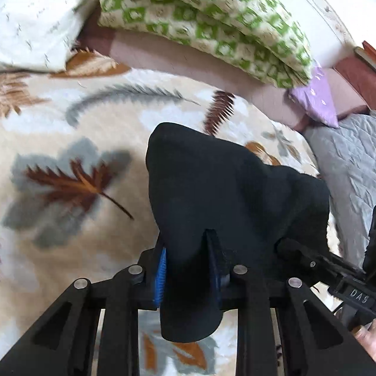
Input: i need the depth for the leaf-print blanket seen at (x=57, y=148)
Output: Close to 18.0 centimetres.
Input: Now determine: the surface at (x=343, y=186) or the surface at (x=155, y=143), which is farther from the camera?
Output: The more distant is the surface at (x=343, y=186).
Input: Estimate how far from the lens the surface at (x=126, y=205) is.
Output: Estimated at 19.3 centimetres.
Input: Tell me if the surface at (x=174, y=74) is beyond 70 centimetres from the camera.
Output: no
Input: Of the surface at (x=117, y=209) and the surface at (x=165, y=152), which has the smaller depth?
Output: The surface at (x=165, y=152), it seems.
